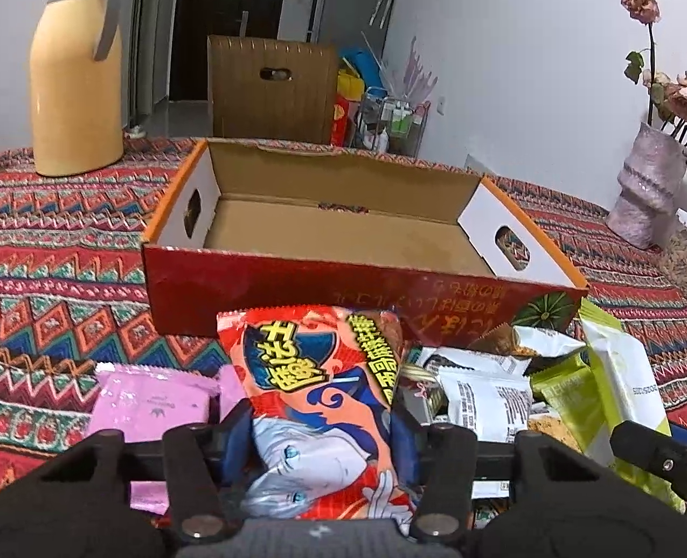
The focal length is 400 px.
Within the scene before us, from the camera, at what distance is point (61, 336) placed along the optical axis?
0.745 feet

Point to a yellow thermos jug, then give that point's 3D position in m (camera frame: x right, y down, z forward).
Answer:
[77,74], at (-0.325, -0.266, 0.374)

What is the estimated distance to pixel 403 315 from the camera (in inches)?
10.44

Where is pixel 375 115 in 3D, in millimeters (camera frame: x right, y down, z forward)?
(175, -872, 2021)

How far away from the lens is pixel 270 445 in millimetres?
128

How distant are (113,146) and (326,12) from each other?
2.626 meters

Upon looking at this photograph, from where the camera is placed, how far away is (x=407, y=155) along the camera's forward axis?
2133mm

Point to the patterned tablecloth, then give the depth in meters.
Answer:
(32, 284), 0.259 meters

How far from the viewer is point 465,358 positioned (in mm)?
241

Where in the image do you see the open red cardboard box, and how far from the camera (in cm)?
(328, 284), 24.0 cm

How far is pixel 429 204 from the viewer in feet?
1.545

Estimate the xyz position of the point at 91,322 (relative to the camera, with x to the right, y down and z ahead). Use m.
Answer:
(-0.179, 0.028, 0.245)

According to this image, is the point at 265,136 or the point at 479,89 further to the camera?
the point at 479,89

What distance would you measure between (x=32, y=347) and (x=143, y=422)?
0.123 m

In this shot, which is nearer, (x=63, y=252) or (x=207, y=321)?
(x=207, y=321)

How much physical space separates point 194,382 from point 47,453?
97 millimetres

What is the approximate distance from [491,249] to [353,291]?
23.5 centimetres

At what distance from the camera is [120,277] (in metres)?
0.291

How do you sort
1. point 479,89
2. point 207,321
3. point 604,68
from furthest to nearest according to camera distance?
point 479,89
point 604,68
point 207,321

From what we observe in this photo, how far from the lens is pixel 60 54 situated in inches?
13.68
